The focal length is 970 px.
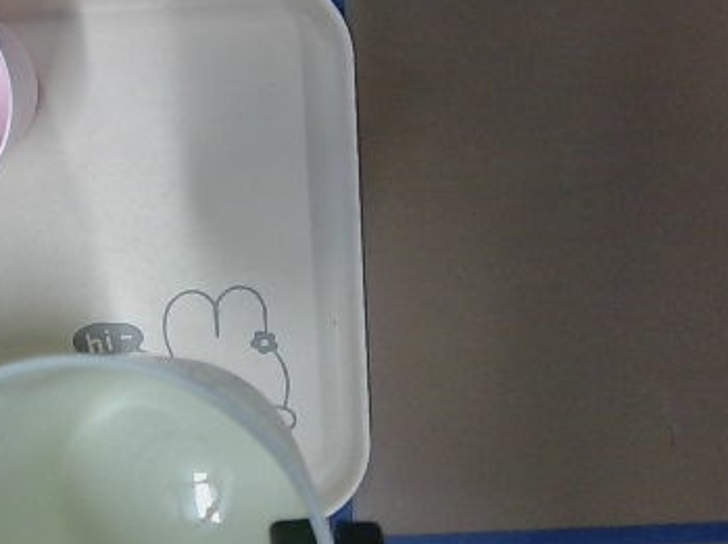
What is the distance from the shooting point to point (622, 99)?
388 mm

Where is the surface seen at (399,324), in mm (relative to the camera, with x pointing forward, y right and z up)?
(399, 14, -21)

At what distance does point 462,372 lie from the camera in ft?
1.333

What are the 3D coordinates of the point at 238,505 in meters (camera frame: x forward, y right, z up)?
(0.214, -0.028, -0.051)

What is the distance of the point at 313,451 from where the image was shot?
406mm

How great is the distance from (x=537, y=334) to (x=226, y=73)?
0.164 metres

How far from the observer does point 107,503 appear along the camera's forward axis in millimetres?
214

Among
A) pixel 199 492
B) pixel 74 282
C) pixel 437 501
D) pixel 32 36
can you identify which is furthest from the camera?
pixel 437 501

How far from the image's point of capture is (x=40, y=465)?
205mm

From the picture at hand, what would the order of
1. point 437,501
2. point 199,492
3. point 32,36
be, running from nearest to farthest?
point 199,492 < point 32,36 < point 437,501

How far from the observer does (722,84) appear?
1.281 ft

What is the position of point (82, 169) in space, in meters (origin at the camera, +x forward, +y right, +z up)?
(0.369, -0.110, 0.040)

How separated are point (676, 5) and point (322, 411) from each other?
21.2 centimetres

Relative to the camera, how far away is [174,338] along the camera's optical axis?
38.8 centimetres

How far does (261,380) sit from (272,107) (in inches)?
4.39

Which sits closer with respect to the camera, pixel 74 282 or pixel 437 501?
pixel 74 282

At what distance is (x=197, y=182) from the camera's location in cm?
37.5

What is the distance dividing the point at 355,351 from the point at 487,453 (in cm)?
7.3

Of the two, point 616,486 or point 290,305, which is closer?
point 290,305

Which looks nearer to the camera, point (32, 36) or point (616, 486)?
point (32, 36)

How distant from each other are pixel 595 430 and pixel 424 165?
0.439 ft

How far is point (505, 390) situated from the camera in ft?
1.346

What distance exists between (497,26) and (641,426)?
177 mm
